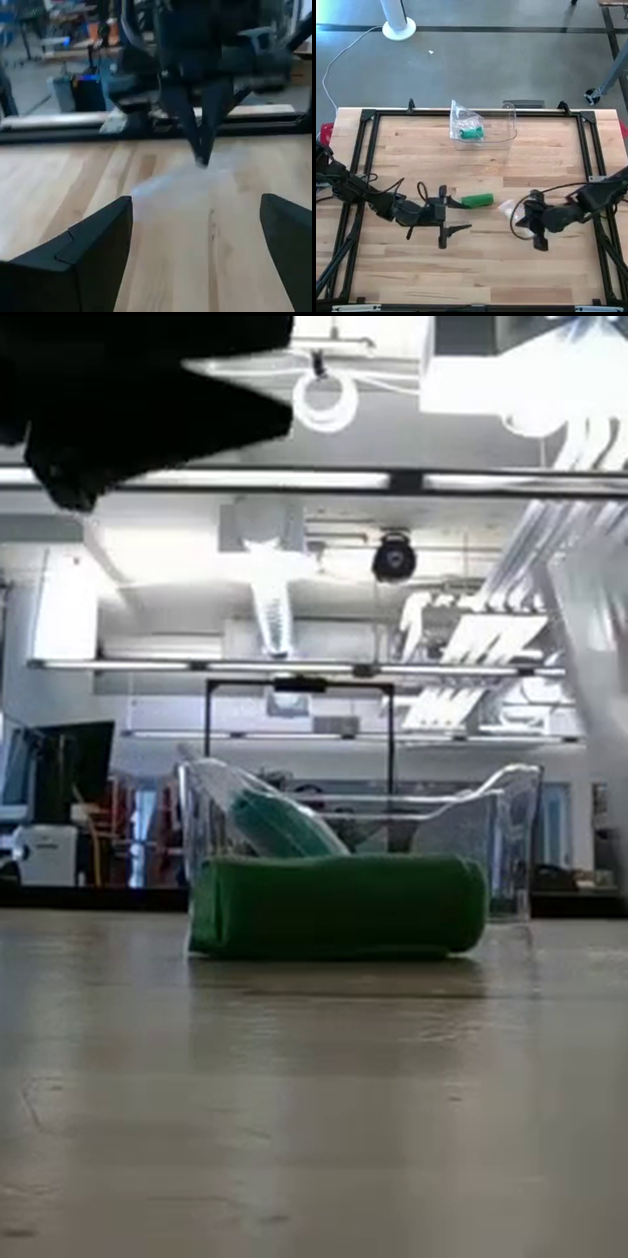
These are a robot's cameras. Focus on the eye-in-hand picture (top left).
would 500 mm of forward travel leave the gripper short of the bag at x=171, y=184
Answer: no
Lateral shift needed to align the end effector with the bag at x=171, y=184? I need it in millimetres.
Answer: left 7 mm
